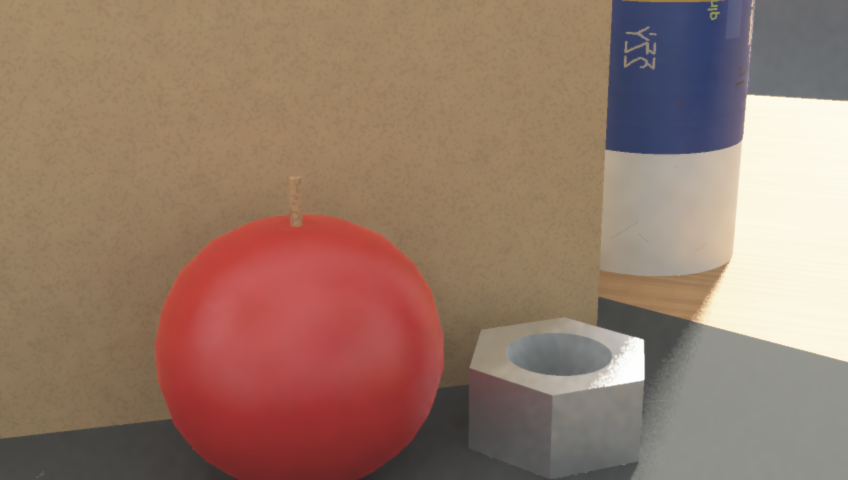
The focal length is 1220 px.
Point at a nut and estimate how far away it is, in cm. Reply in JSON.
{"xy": [556, 408], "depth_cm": 26.1}
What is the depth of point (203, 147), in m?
0.276
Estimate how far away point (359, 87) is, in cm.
28.1
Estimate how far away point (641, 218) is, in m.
0.385
